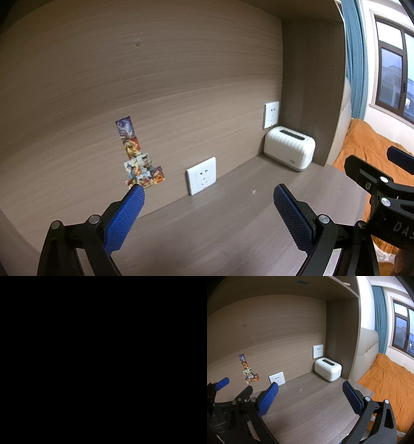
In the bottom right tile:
**open gripper how much for the white box located at (328, 369)? Roughly is fine.**
12 centimeters.

**Give me the longest visible dimension of the white box located at (328, 369). Roughly is fine.**
19 centimeters.

**Is the back panel located at (279, 327) farther from the camera than the desk located at (310, 415), or is it the other way around?**
The back panel.

